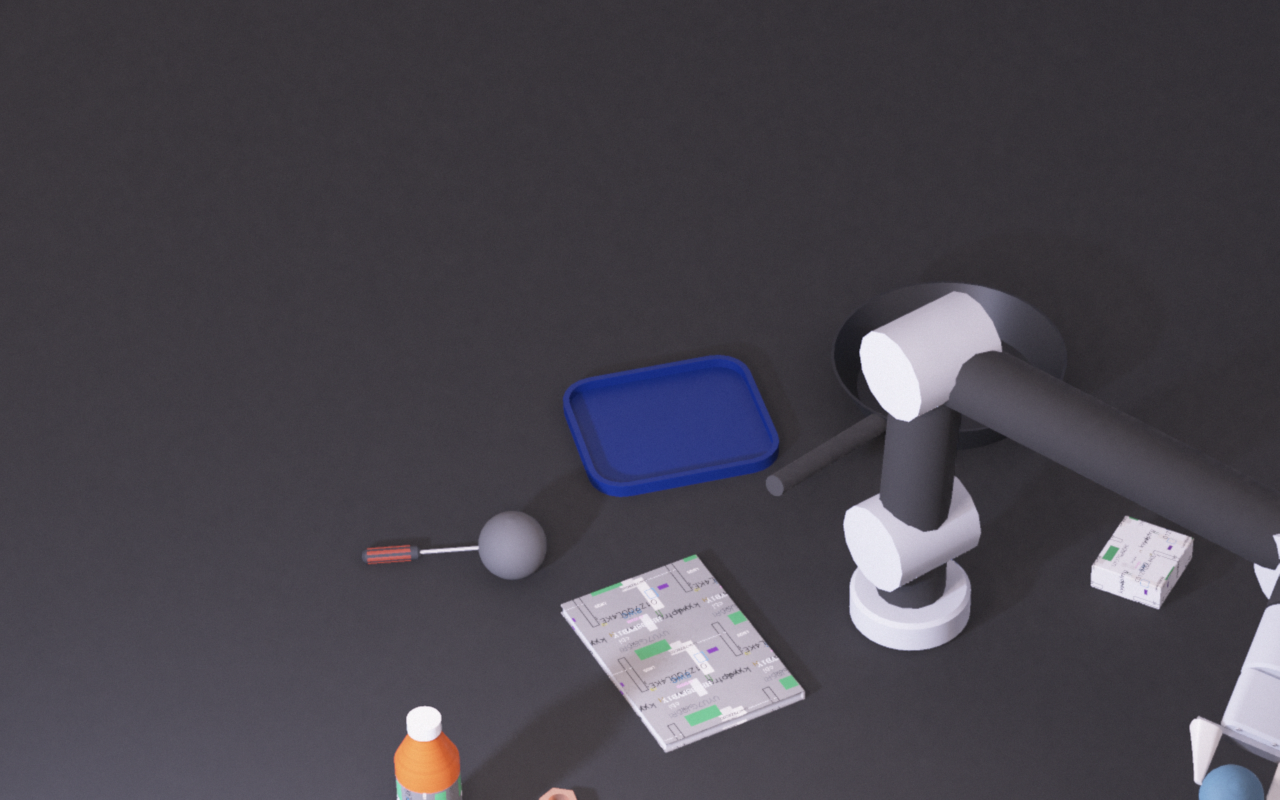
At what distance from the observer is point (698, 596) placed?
3.993 meters

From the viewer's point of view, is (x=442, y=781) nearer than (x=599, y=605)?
Yes

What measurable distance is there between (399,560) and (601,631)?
0.750 ft

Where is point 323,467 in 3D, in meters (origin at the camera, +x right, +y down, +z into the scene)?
(-0.318, 0.068, 4.165)

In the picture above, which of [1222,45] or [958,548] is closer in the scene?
[958,548]

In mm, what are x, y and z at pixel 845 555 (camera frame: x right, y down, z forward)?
(201, 152, 4049)

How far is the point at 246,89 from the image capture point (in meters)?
4.659

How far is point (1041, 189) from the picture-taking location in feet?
14.725

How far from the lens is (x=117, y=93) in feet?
15.284

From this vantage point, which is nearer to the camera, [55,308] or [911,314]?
[911,314]

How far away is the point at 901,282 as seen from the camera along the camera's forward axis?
437.1 cm

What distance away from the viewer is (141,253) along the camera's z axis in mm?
4436

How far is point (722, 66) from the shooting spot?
4.673 m

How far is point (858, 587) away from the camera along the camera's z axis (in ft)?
13.001

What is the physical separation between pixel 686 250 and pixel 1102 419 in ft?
2.648

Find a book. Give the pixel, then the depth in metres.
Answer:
[682, 653], 3.933 metres

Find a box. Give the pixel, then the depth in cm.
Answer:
[1142,562], 399.1 cm

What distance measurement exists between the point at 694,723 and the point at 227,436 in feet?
2.097

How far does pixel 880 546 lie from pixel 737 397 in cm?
39.6
